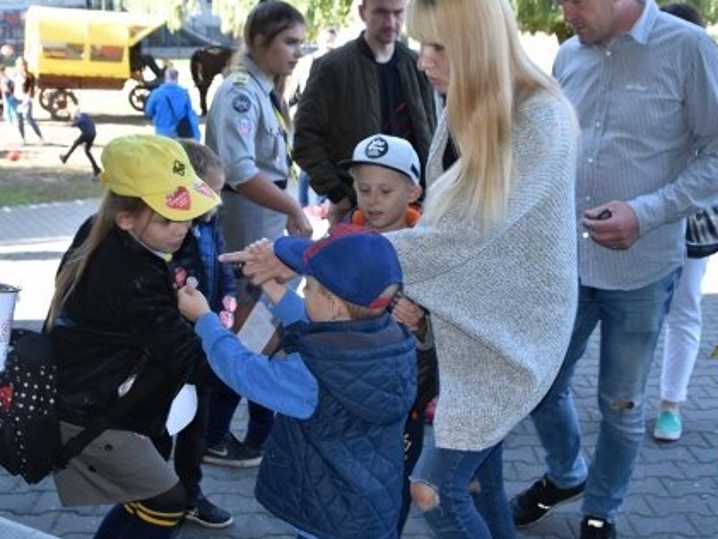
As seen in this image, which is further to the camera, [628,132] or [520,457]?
[520,457]

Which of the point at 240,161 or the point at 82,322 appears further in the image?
the point at 240,161

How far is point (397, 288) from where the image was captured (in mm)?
2495

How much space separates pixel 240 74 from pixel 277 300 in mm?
2022

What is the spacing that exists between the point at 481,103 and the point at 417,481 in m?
1.08

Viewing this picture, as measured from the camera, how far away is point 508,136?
8.90 feet

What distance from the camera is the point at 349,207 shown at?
14.9ft

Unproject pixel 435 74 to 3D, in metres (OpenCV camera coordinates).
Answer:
(0.22, -0.55, 2.79)

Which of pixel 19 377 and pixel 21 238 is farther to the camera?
pixel 21 238

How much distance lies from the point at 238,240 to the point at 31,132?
17.9 metres

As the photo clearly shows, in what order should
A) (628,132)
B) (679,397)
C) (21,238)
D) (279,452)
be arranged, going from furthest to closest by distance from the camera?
(21,238) > (679,397) > (628,132) > (279,452)

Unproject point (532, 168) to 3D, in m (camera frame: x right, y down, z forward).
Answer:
(0.47, -0.28, 2.71)

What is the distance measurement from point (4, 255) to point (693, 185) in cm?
782

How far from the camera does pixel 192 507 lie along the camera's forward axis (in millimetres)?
4120

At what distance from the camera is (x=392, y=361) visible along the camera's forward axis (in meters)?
2.46

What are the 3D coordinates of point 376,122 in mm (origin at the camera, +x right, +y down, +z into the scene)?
(80, -652, 4393)

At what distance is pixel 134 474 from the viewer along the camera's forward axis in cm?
300

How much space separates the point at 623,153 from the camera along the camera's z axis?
3597mm

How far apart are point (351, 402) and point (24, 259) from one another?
7850 mm

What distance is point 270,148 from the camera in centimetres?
460

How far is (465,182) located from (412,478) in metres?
0.87

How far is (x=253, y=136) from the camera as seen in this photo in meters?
4.46

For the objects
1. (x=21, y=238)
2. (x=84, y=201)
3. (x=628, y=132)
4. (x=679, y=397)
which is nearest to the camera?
(x=628, y=132)
